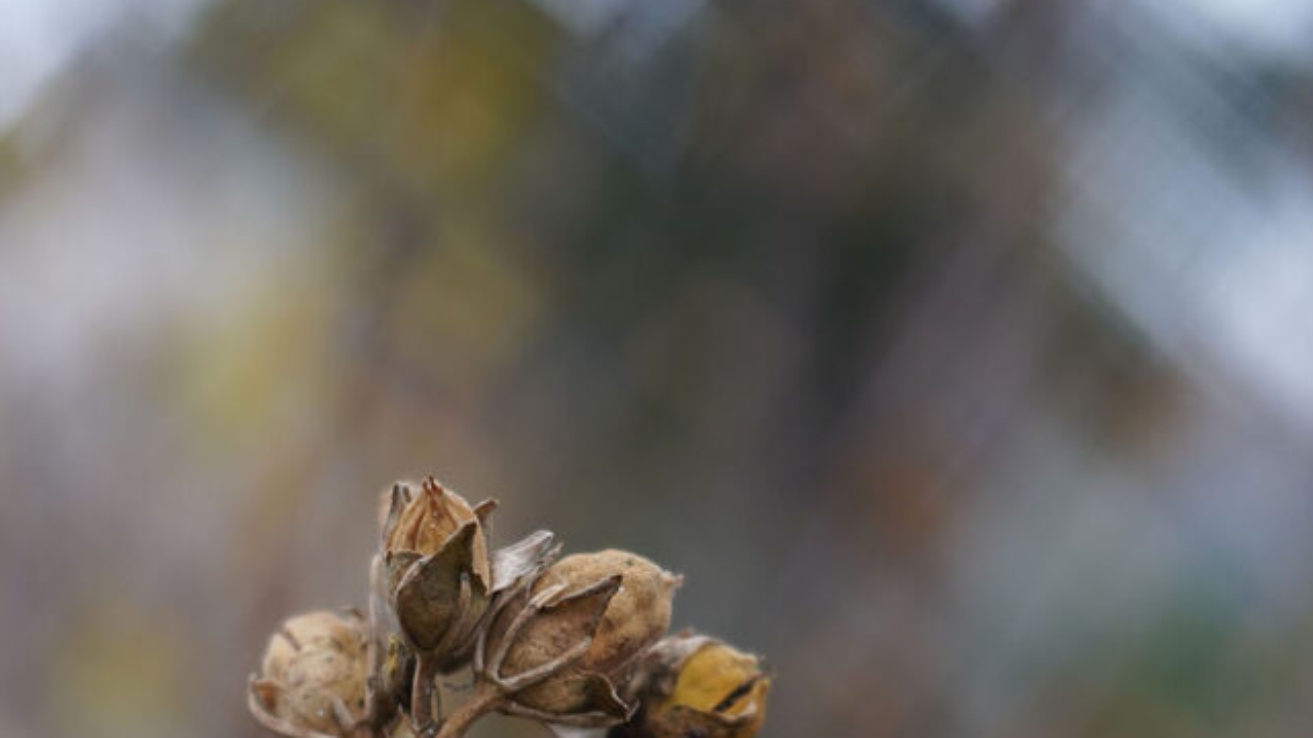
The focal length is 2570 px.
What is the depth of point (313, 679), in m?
0.264
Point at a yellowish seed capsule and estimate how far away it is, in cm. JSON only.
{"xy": [689, 712], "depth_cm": 26.2}
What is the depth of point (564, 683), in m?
0.259
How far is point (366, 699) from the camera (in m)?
0.266
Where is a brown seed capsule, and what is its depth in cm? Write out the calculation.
Pixel: (580, 636)
Opposite edges: (506, 710), (654, 564)
Span in the image = sqrt((654 - 506)^2 + (710 - 564)^2) = 208 px
True span: about 2.1 cm
Depth = focal length * true span / span in the image = 2570 * 2.1 / 208 = 25.9 cm
